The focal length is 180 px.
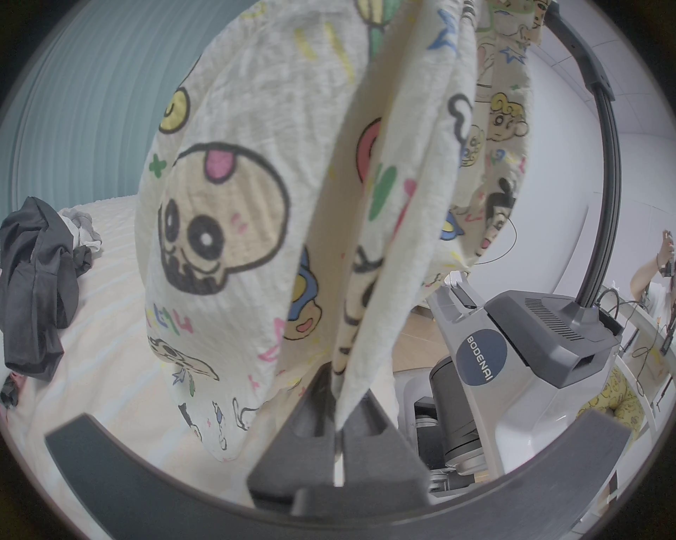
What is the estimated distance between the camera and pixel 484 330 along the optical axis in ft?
0.646

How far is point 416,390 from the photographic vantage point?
16.40 inches

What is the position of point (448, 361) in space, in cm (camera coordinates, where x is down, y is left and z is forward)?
(17.4, -21.2, 28.9)

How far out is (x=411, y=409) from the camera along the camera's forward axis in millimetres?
367

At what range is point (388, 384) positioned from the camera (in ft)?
0.810

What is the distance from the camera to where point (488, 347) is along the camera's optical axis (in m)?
0.178

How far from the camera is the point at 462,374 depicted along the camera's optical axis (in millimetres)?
188

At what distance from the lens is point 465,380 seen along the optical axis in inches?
6.98

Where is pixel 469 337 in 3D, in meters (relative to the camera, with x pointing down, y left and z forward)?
(0.097, -0.189, 0.214)

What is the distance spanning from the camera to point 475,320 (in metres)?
0.221

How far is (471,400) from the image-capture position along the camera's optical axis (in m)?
0.151
